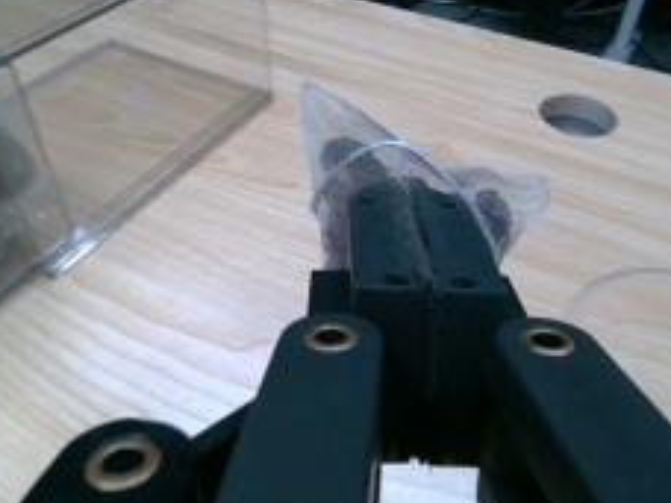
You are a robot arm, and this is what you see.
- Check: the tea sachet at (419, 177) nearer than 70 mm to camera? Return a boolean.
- False
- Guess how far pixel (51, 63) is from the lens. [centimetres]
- The depth is 26.1 cm.
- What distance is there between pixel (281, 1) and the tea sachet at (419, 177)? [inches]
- Straight line: 17.3 in.
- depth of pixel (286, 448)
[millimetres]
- The camera is 58 mm from pixel (286, 448).
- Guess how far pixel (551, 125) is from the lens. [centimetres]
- Its depth is about 42.5 cm.
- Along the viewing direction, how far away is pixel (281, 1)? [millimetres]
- I'd estimate 525 mm.
